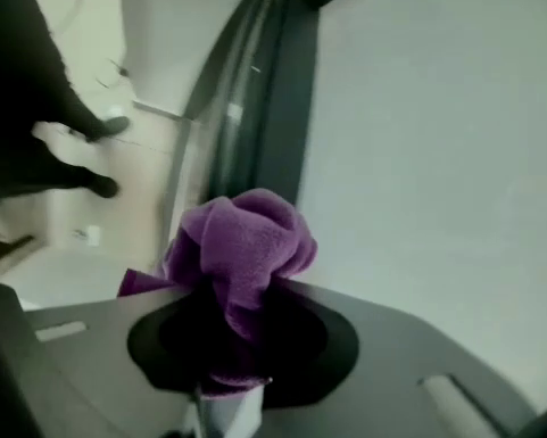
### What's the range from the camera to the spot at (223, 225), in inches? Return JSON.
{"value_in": 3.5}

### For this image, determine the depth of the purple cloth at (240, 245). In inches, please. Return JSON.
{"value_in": 3.5}

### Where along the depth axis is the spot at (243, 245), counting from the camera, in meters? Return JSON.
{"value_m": 0.090}

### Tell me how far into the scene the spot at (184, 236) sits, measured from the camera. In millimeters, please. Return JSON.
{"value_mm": 94}

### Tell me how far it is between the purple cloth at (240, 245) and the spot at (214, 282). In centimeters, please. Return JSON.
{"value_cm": 2.7}

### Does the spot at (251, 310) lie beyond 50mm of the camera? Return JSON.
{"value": true}

